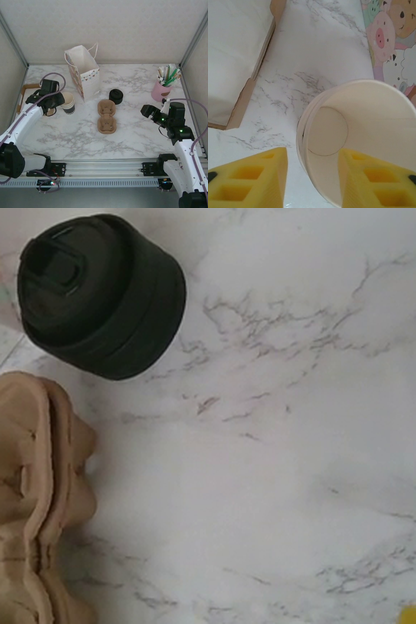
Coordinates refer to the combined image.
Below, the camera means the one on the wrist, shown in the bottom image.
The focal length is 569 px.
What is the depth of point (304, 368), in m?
0.277
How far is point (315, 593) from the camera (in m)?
0.247
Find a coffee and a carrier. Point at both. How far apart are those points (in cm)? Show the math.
Coffee: pixel (104, 296), depth ≈ 30.5 cm
Carrier: pixel (15, 565), depth ≈ 30.3 cm
Gap across the image ≈ 15.2 cm
Depth gap = 30.5 − 30.3 = 0.2 cm
Straight-line distance = √(gap across the image² + depth gap²) = √(15.2² + 0.2²) = 15.2 cm
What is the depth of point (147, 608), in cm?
30.4
